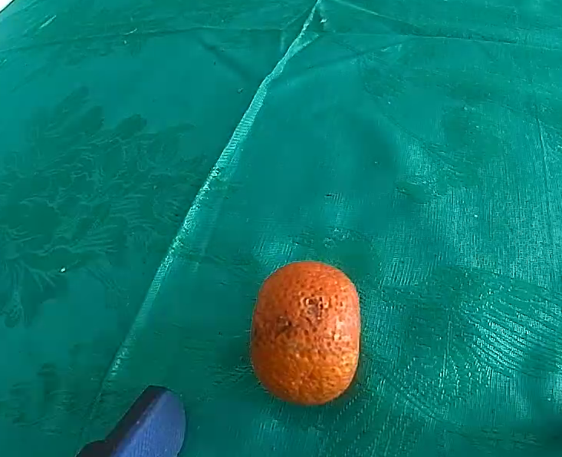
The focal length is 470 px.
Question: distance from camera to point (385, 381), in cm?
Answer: 11.1 cm.

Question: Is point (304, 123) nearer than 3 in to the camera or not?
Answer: No.

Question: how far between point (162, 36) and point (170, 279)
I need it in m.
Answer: 0.175 m.

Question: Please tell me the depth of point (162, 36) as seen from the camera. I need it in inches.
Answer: 10.2 in.

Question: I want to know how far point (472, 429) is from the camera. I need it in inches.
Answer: 3.9 in.

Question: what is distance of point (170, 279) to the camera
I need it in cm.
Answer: 14.4 cm.

